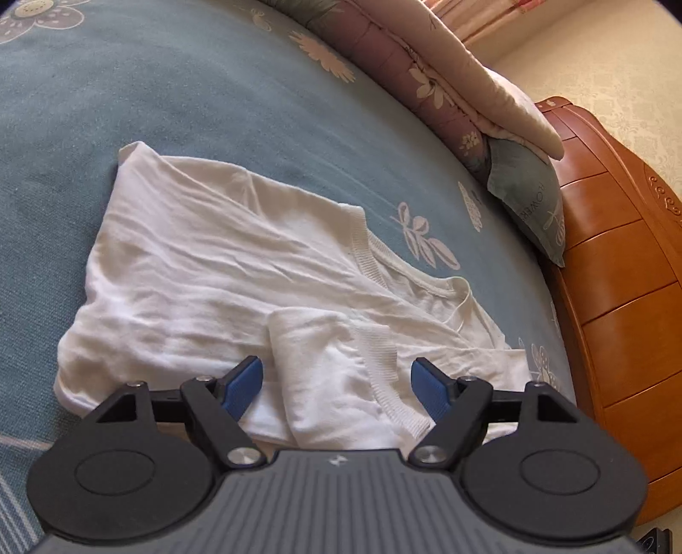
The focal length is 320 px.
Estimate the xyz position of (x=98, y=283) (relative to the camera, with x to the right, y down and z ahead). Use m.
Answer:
(-0.098, -0.002, 0.104)

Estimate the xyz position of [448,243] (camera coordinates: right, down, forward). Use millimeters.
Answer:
(142, -57, 389)

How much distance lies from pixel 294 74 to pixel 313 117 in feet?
0.296

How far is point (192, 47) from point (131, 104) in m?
0.134

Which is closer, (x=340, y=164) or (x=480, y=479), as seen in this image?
(x=480, y=479)

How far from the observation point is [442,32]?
1.687 feet

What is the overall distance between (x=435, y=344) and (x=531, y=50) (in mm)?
2438

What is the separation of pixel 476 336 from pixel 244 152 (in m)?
0.292

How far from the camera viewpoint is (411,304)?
0.865 feet

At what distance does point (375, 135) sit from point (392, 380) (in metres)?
0.346

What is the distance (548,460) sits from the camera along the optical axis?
0.051 meters

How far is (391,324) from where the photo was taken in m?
0.233

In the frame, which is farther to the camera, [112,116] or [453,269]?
[453,269]

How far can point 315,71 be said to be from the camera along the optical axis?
386 mm

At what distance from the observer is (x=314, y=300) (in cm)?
19.3

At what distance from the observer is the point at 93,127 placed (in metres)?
0.131

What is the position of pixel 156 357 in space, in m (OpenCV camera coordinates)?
(-0.071, 0.027, 0.108)

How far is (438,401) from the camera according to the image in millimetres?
110

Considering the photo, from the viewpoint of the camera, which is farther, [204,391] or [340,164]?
[340,164]

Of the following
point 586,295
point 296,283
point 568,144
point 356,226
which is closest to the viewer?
point 296,283

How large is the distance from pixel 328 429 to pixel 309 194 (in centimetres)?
16.8

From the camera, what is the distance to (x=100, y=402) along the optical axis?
0.084m

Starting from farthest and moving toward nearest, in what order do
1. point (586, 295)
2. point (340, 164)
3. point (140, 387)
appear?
point (586, 295) > point (340, 164) > point (140, 387)
